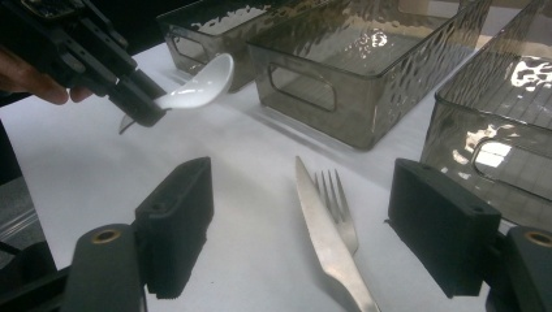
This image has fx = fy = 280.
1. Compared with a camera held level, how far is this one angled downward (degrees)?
43
